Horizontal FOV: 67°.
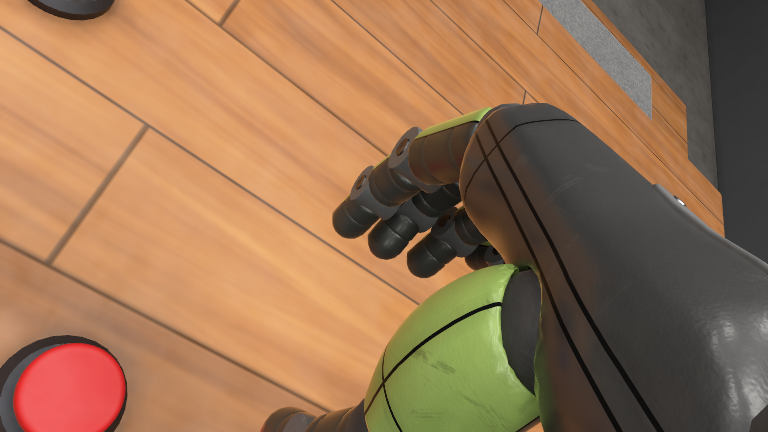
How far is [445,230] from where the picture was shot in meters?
0.21

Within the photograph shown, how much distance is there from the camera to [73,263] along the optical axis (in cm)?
38.7

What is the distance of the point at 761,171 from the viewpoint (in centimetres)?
306.6

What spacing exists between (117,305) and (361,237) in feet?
0.73

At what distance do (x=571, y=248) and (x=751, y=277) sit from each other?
0.03 meters

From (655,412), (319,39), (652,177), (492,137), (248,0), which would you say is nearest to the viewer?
(655,412)

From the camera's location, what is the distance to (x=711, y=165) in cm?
327.5

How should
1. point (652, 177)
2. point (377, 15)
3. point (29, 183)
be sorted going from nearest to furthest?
1. point (29, 183)
2. point (377, 15)
3. point (652, 177)

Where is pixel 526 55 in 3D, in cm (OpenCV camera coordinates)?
(20.7, -23.4, 84.8)

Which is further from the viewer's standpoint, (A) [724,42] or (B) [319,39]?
(A) [724,42]

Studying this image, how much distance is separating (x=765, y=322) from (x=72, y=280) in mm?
402

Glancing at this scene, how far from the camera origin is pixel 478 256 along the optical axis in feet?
0.71

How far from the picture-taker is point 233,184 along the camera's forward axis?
481 mm

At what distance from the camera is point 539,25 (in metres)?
0.90

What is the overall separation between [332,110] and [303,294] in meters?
0.19

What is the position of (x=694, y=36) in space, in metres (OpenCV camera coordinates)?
(2.046, -1.183, 3.836)

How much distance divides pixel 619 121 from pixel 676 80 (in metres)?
2.80

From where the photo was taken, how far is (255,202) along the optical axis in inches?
19.22

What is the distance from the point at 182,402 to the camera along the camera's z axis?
15.80 inches

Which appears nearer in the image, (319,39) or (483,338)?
(483,338)

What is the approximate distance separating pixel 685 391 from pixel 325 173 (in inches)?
19.19

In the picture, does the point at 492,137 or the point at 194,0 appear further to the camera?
the point at 194,0

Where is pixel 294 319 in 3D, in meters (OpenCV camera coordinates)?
(-0.073, 0.084, 0.475)
